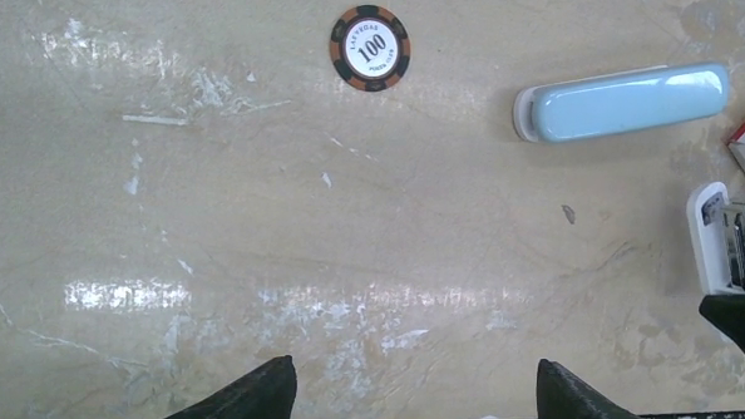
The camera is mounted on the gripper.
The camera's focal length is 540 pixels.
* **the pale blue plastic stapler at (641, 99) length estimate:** 11.0 cm
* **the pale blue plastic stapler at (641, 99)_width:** 2.9 cm
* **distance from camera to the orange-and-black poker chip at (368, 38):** 26.2 cm
